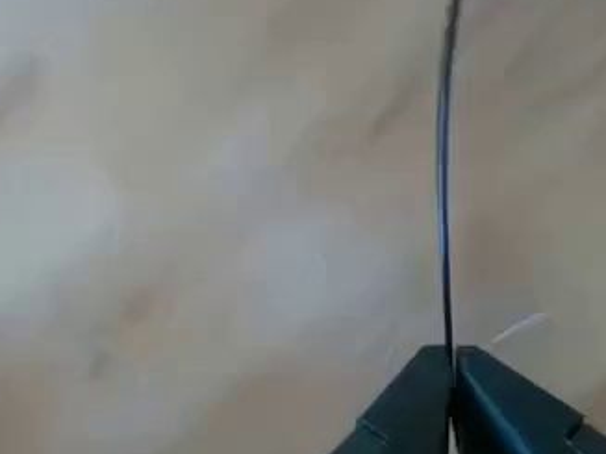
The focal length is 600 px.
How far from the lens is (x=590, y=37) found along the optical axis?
12.3cm

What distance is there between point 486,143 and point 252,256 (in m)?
0.057

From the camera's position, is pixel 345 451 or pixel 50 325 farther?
pixel 50 325

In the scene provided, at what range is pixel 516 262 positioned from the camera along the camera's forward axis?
12.2 cm

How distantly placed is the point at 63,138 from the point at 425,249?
3.50 inches

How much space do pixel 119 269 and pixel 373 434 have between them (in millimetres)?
93

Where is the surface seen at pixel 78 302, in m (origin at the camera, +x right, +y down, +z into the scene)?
(-0.051, 0.018, 0.147)

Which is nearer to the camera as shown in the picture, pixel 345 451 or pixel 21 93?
pixel 345 451

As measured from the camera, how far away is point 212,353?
0.138 metres

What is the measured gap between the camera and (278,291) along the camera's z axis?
0.135m

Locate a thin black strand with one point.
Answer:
(441,169)

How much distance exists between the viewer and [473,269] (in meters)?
0.124

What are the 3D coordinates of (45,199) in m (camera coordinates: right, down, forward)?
(-0.060, -0.006, 0.151)

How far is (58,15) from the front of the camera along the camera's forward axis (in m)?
0.155

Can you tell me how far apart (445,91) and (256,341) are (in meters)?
0.069

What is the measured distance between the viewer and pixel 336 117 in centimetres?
13.5

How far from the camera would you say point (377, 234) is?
0.130 meters

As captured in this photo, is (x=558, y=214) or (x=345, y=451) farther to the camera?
(x=558, y=214)
